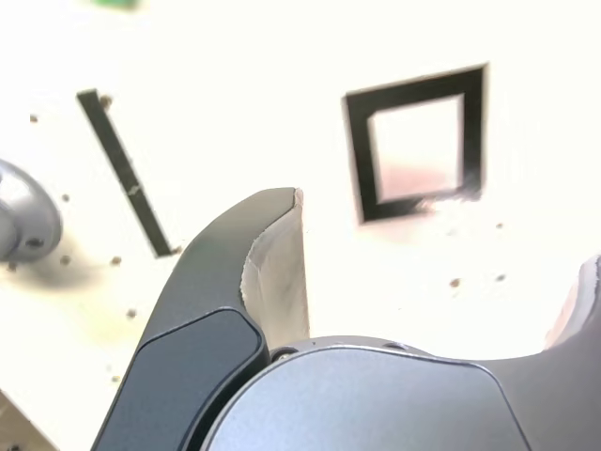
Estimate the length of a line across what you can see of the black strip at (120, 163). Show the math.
Real size ≈ 14.7 cm
Opposite edges: (85, 91), (167, 256)
Apparent size = √((167 - 85)² + (256 - 91)²) = 184 px
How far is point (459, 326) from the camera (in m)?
0.359
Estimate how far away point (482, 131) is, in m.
0.263
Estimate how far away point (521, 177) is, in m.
0.278
